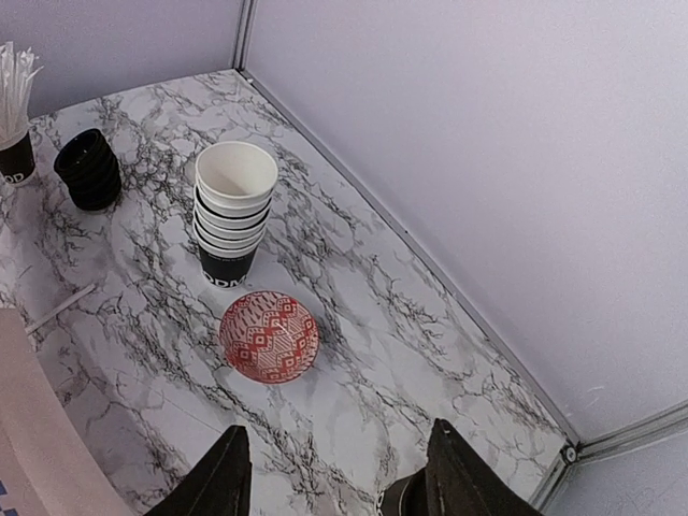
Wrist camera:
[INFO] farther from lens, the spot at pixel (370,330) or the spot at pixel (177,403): the spot at pixel (370,330)
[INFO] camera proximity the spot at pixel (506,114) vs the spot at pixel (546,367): the spot at pixel (506,114)
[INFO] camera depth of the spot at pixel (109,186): 483 mm
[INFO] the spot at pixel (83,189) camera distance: 453 mm
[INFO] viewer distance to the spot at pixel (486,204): 538 mm
